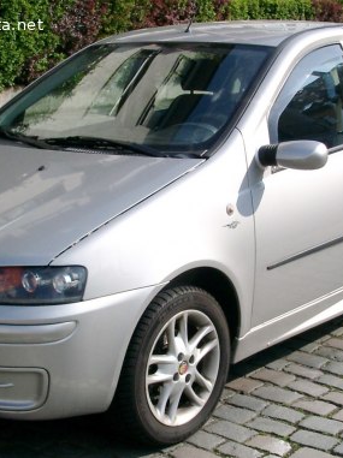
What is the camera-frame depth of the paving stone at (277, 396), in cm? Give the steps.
Opposite edges: (253, 392), (302, 396)
Actual span across the view: about 23.9 cm
Span in pixels = sqrt((302 - 253)^2 + (396 - 392)^2) = 49 px
Focal length: about 930 px
Depth = focal length * actual span / span in pixels = 930 * 23.9 / 49 = 453.6 cm
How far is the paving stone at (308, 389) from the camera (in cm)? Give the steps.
Opposite edges: (292, 382), (326, 393)
Actual span across the view: about 17.3 cm
Span in pixels = sqrt((326 - 292)^2 + (393 - 382)^2) = 36 px
Depth = focal length * actual span / span in pixels = 930 * 17.3 / 36 = 446.9 cm
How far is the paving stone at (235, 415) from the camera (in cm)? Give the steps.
Opposite edges: (216, 409), (253, 418)
Actual span across the view: about 17.5 cm
Span in pixels = sqrt((253 - 216)^2 + (418 - 409)^2) = 38 px
Depth = focal length * actual span / span in pixels = 930 * 17.5 / 38 = 428.3 cm
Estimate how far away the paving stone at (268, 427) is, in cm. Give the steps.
Opposite edges: (251, 421), (292, 432)
Actual span across the view: about 19.0 cm
Span in pixels = sqrt((292 - 251)^2 + (432 - 421)^2) = 42 px
Depth = focal length * actual span / span in pixels = 930 * 19.0 / 42 = 420.7 cm
